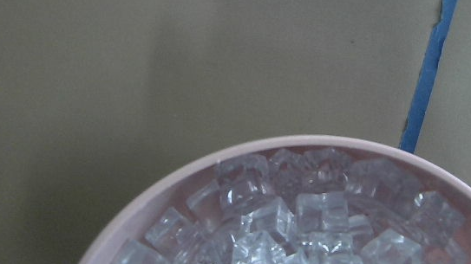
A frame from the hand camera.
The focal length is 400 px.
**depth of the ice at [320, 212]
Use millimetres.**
194 millimetres

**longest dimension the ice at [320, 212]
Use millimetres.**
24 millimetres

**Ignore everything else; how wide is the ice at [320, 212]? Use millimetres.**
17 millimetres

